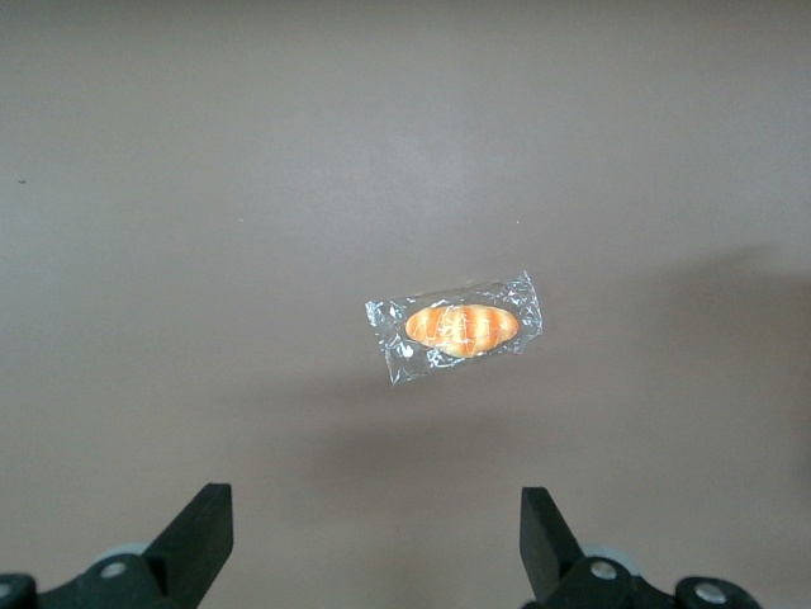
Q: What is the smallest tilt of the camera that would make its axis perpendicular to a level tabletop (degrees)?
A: 5
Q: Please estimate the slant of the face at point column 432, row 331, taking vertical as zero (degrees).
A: 83
